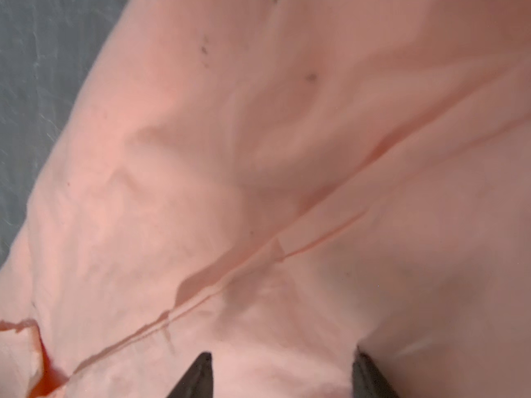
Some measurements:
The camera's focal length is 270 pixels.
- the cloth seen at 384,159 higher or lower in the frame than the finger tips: Higher
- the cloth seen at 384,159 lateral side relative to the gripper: Right
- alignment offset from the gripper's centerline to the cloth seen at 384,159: 0.030 meters right, 0.064 meters up
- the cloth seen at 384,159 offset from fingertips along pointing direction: 0.015 meters
